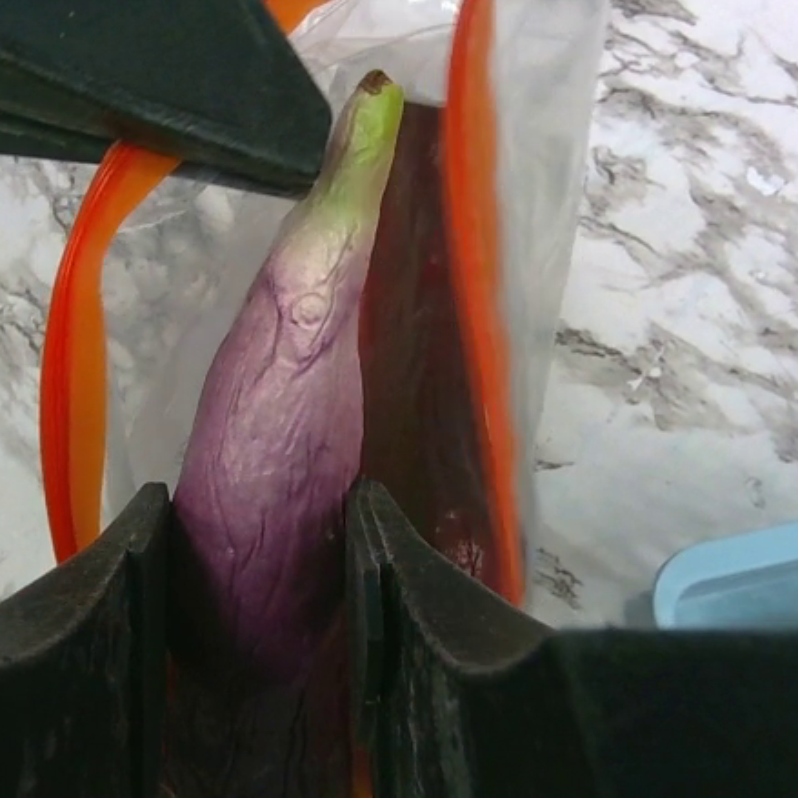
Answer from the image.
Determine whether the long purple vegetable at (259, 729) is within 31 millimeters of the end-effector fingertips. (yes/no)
no
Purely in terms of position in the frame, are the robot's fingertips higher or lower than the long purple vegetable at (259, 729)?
higher
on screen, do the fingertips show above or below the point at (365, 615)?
above
